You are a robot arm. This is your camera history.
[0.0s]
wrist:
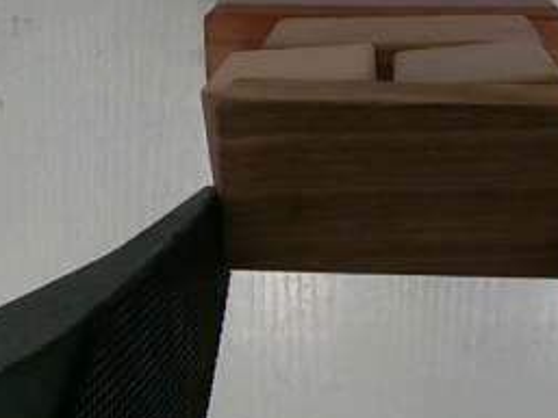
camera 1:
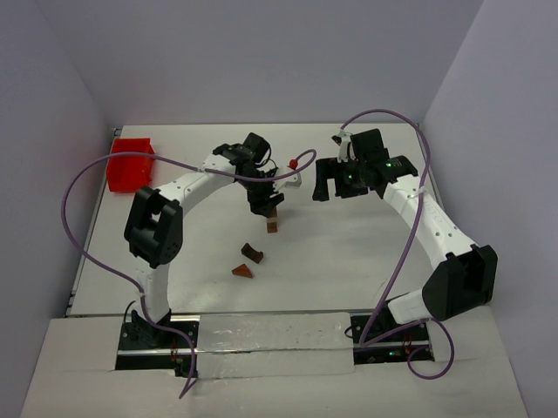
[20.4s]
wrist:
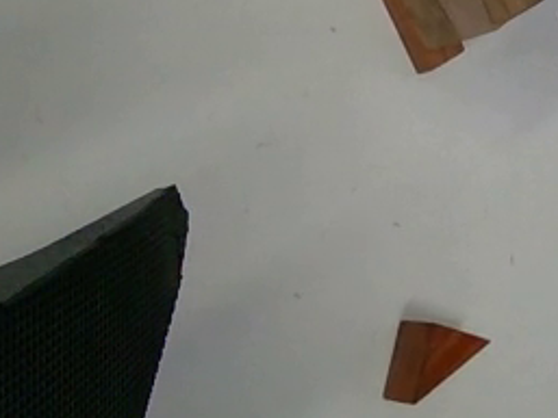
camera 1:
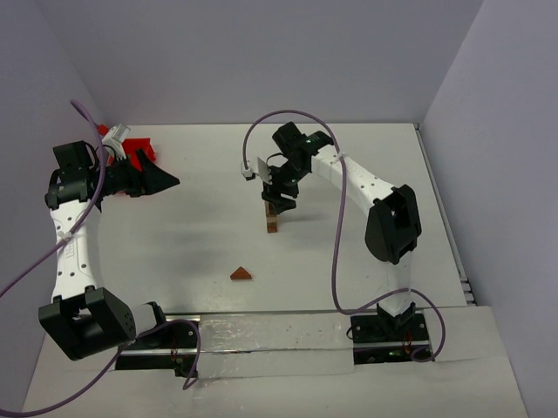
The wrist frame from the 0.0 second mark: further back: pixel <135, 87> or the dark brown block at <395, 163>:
Pixel <135, 87>
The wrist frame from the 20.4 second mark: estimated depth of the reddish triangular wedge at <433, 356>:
44.5 centimetres
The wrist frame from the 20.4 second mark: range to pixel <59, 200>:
38.8 centimetres
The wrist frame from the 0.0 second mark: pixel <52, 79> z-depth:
23.2 centimetres
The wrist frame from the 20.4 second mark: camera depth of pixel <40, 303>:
10.7 centimetres
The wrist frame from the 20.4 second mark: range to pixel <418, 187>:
47.9 centimetres
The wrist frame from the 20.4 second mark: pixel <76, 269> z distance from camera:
11.7 centimetres
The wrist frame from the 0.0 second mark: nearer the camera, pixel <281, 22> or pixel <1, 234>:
Pixel <281, 22>
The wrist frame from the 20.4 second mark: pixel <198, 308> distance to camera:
41.5 centimetres
